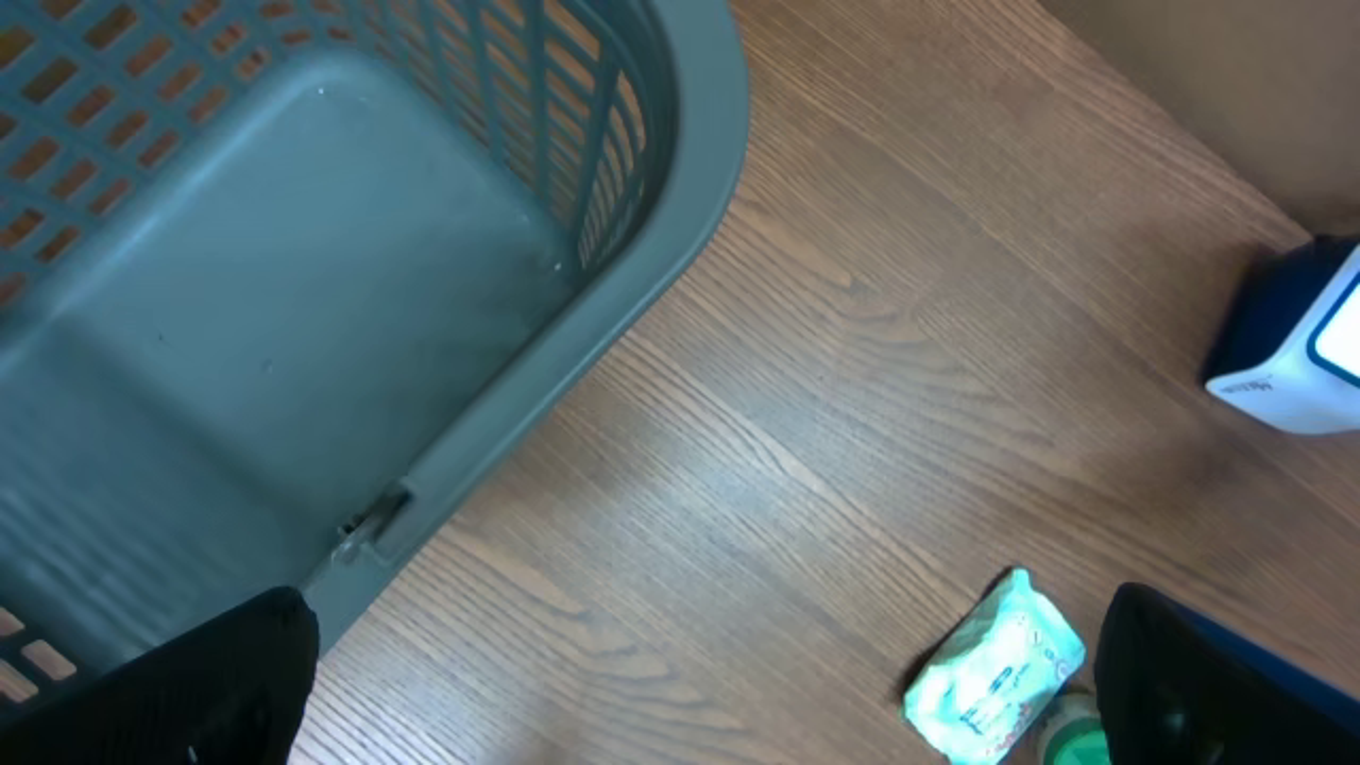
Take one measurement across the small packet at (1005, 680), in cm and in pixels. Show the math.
Physical size: about 7.4 cm
Edges: (951, 634), (1041, 711)
Size in the image = sqrt((1041 - 951)^2 + (711 - 634)^2) = 118 px
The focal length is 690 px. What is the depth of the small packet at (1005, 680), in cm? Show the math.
Depth = focal length * physical size / size in the image = 690 * 7.4 / 118 = 43.3 cm
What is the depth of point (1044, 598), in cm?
47.1
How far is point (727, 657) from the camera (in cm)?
45.4
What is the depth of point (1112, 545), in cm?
49.0
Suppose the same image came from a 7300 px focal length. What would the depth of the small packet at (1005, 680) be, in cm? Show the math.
Depth = focal length * physical size / size in the image = 7300 * 7.4 / 118 = 457.8 cm
